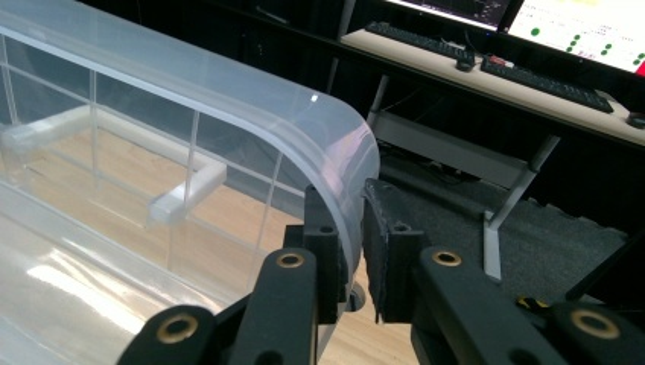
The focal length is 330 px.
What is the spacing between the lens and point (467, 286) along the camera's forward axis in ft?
0.198

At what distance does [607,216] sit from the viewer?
6.304 feet

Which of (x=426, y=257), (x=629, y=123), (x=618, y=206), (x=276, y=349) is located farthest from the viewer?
(x=618, y=206)

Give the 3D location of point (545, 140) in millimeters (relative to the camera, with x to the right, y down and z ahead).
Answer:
(969, -181, 1423)

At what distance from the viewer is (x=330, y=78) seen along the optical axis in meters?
1.992

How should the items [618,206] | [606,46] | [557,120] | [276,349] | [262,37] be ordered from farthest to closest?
[618,206] > [262,37] > [606,46] > [557,120] > [276,349]

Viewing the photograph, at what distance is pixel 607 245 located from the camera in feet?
5.958

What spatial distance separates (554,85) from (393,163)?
3.179ft

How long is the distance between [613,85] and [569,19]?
38.6 cm

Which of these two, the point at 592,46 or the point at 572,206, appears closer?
the point at 592,46

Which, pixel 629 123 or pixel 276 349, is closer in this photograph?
pixel 276 349

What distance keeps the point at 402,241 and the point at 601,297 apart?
1.447 metres

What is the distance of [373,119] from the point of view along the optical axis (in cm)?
161.0

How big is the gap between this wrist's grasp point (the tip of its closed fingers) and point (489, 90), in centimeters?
102.0

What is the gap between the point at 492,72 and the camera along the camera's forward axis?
116.0cm

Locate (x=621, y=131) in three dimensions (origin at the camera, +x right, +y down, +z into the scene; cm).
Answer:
(84.6, -14.4, 92.7)

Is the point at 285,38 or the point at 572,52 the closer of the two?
the point at 285,38

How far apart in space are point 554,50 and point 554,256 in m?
0.992

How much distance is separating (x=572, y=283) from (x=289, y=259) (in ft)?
6.211

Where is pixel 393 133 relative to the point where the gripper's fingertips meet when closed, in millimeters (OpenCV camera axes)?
(353, -257, 1565)

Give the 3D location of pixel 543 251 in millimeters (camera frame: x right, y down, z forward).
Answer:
(1114, 348, 1647)

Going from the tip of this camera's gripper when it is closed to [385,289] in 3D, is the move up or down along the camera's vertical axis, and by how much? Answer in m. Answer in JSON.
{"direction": "down", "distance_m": 0.019}

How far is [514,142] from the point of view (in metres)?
1.841

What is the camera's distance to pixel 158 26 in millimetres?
1337

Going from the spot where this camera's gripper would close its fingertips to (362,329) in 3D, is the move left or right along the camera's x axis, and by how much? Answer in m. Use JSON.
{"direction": "right", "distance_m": 0.036}

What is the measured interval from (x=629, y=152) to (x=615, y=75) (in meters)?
0.548

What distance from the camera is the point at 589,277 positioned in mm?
1125
